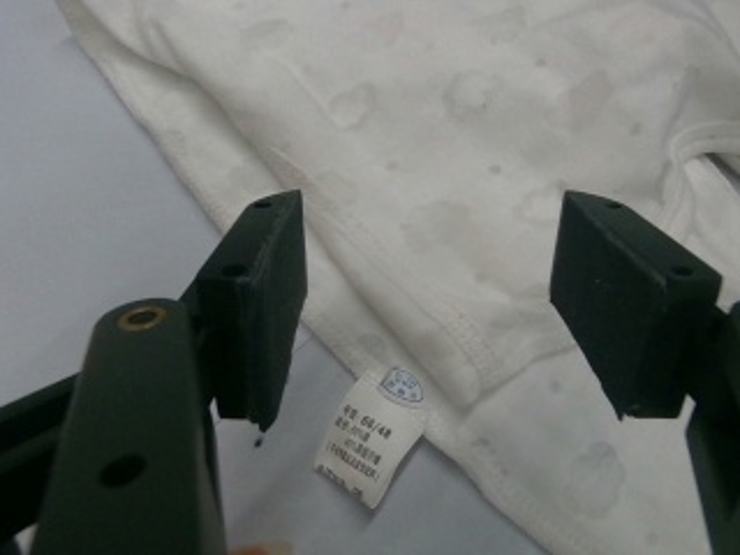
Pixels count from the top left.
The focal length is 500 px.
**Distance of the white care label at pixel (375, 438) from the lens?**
roughly 12.6cm

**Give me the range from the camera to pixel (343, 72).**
roughly 15.9cm

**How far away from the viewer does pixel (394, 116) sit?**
roughly 15.3cm

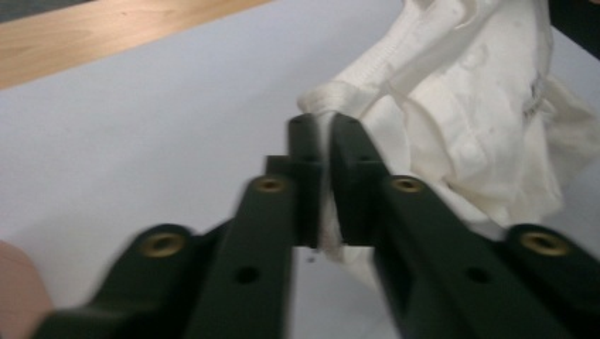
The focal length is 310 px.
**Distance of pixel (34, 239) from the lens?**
roughly 18.8cm

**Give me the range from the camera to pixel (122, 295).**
roughly 4.9cm

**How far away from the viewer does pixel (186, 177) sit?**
roughly 22.6cm

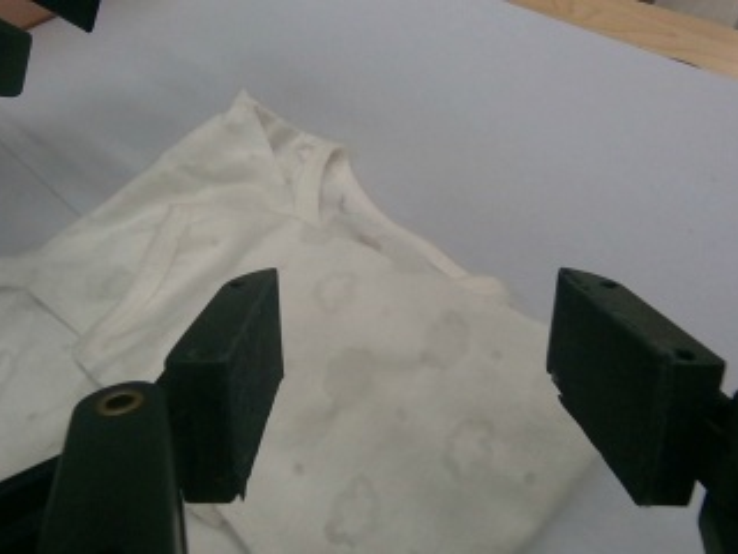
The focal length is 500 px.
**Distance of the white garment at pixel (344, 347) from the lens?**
roughly 18.4cm

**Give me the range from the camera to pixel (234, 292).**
roughly 8.4cm

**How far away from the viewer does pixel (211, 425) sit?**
roughly 6.7cm

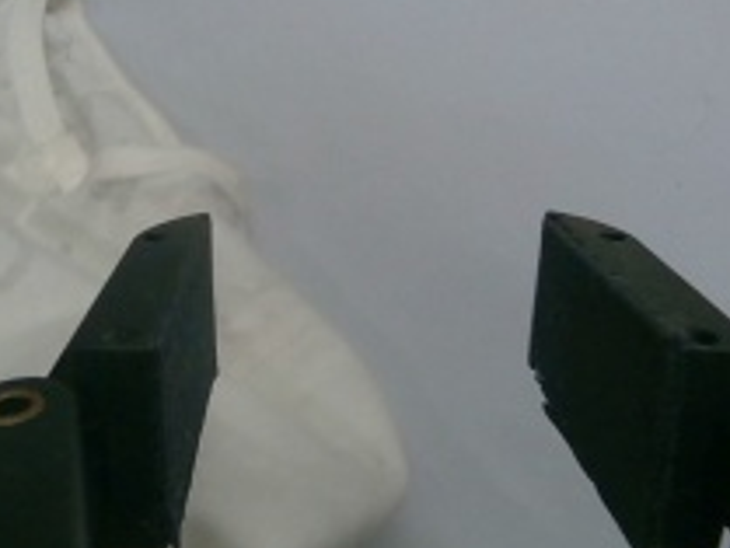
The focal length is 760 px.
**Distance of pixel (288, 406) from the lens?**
roughly 17.9cm

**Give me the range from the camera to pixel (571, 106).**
roughly 24.3cm

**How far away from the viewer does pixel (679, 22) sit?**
roughly 26.5cm

